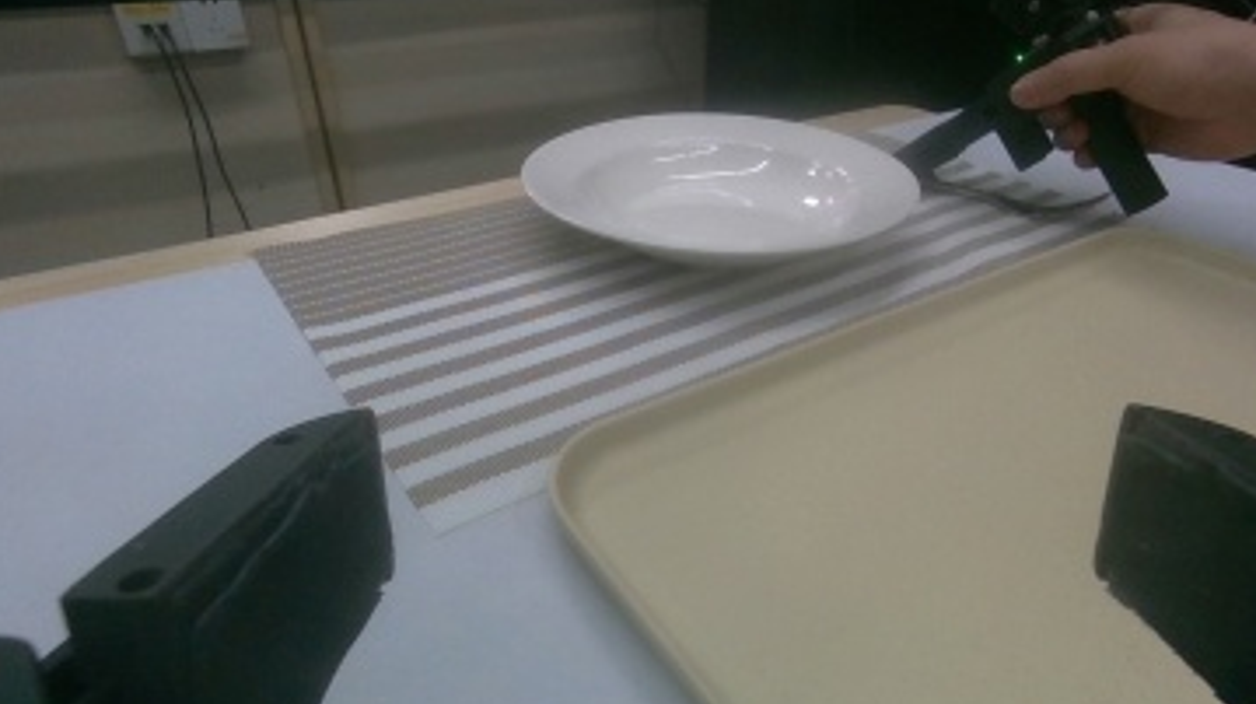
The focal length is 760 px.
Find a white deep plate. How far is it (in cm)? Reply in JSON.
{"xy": [711, 187], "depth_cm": 46.8}
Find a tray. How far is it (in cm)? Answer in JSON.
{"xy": [830, 513], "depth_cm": 24.4}
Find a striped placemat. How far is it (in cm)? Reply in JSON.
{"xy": [498, 327], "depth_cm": 34.0}
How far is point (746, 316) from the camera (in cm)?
35.2
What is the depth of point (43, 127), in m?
1.125
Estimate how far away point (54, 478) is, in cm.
25.4
